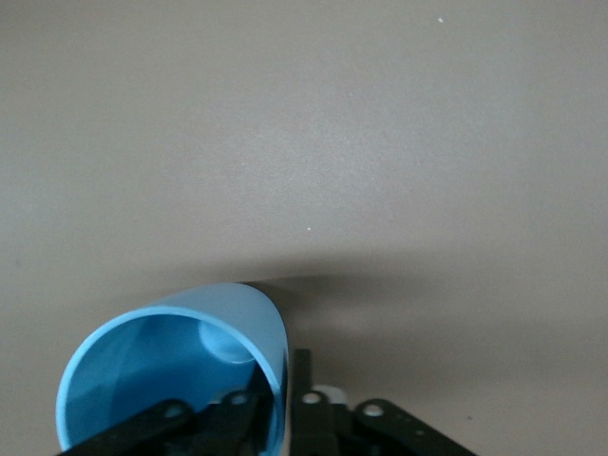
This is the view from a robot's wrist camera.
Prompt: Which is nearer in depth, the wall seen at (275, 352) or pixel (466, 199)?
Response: The wall seen at (275, 352)

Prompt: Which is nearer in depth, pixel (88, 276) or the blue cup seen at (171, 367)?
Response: The blue cup seen at (171, 367)

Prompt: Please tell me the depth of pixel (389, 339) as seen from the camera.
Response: Roughly 8.6 in

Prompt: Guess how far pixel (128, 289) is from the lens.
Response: Roughly 8.7 in

